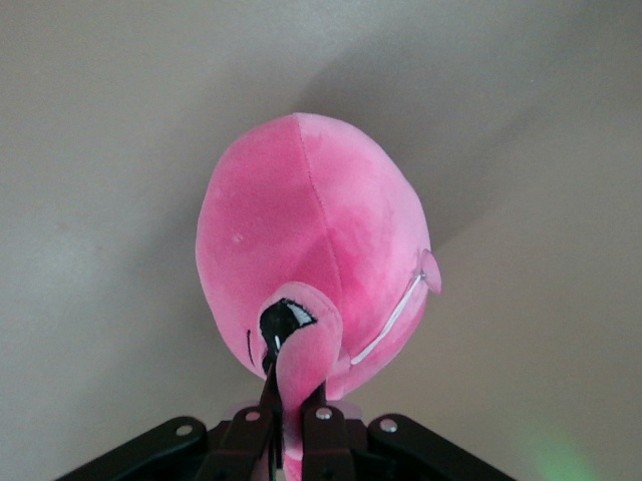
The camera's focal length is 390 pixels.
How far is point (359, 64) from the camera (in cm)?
29.4
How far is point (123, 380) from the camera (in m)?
0.42
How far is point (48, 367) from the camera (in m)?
0.41
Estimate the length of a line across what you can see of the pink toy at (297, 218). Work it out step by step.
Real span ≈ 14.1 cm
Edge pixels: (256, 128), (370, 377)
Span in the image = sqrt((370 - 256)^2 + (377 - 128)^2) = 274 px
